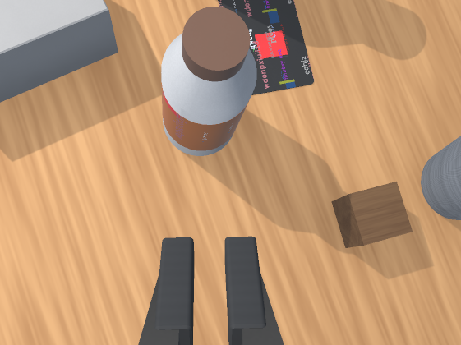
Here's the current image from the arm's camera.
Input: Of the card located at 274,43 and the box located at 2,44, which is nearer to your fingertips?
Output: box
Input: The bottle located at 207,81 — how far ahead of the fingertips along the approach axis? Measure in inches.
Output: 5.3
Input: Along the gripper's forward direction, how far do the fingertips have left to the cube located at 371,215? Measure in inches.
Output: 5.9
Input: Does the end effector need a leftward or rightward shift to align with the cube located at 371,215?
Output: right
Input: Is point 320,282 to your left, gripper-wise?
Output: No.
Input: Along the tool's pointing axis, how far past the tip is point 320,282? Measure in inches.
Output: 5.6
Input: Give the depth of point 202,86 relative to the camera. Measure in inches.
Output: 9.4
